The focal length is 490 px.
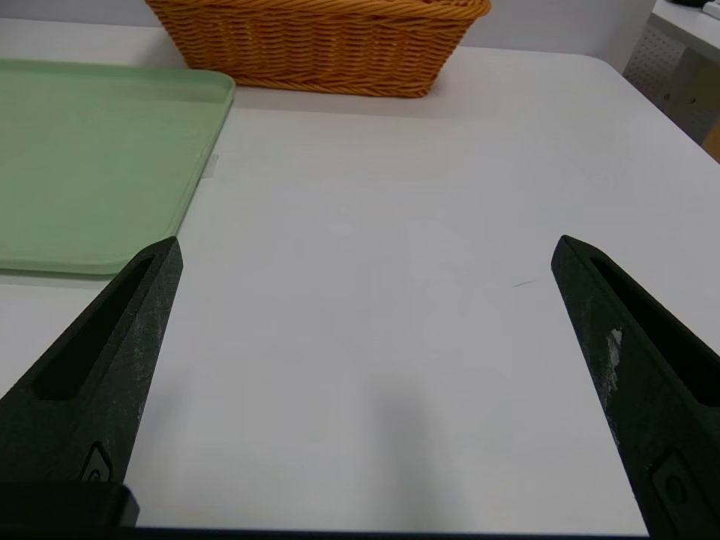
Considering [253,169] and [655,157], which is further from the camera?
[655,157]

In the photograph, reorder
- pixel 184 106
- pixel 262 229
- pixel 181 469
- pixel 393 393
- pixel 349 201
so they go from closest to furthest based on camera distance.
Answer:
pixel 181 469, pixel 393 393, pixel 262 229, pixel 349 201, pixel 184 106

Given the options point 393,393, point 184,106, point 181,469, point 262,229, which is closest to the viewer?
point 181,469

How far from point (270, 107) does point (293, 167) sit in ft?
0.332

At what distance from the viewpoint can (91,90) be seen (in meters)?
0.403

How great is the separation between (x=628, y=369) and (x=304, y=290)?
0.184 meters

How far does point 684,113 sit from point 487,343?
838 millimetres

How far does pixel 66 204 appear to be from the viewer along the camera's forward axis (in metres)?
0.286

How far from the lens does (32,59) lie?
1.367 feet

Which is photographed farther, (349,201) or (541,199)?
(541,199)

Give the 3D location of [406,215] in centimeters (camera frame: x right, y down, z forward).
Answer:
(2.9, -3.5, 31.5)

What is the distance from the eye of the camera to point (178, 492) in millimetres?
173

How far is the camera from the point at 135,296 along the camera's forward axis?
0.300 ft

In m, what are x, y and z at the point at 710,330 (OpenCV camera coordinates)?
(0.182, 0.032, 0.266)

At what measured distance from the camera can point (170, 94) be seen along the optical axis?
1.341 feet

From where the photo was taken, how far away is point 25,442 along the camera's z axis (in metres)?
0.061

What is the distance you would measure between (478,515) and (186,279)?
0.176 m

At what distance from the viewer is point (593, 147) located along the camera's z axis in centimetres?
41.1

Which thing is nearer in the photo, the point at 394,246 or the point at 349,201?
the point at 394,246

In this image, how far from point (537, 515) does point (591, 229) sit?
0.201 meters

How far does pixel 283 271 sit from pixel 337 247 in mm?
38

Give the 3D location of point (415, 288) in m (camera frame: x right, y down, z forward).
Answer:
(0.030, 0.010, 0.267)

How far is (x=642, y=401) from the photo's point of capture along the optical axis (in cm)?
8.5
